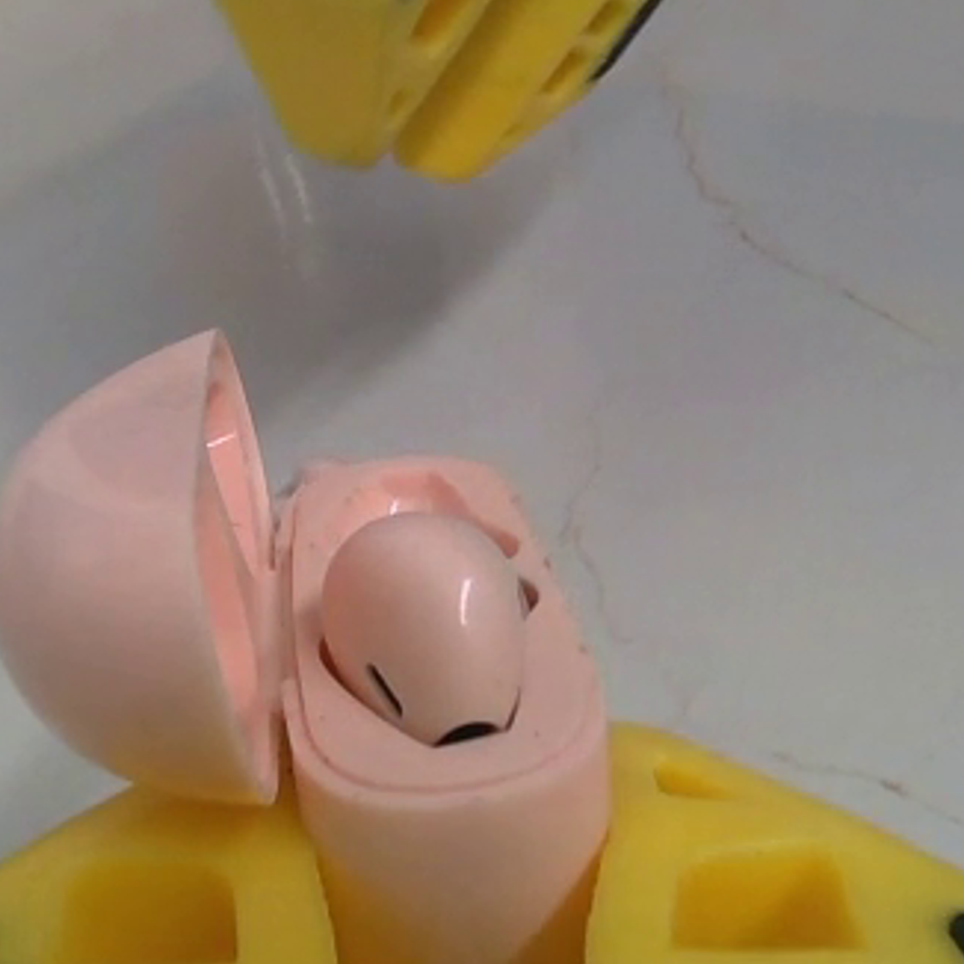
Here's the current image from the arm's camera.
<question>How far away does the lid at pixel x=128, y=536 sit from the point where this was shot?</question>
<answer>6.5 cm</answer>
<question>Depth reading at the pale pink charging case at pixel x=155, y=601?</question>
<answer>6.3 cm</answer>
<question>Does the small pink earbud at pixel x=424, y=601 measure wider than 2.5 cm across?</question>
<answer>nope</answer>
